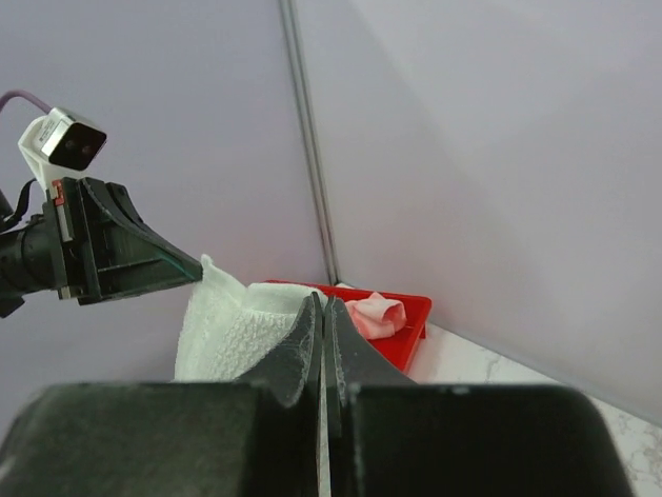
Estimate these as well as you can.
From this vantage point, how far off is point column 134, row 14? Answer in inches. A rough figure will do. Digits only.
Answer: 29
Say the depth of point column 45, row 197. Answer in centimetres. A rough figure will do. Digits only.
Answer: 32
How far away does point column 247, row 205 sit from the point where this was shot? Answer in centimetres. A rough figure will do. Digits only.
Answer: 98
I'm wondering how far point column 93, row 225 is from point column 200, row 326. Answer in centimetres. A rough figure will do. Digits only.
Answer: 13
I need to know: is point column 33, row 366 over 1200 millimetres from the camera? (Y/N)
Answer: N
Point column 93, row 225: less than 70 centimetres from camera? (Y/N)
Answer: Y
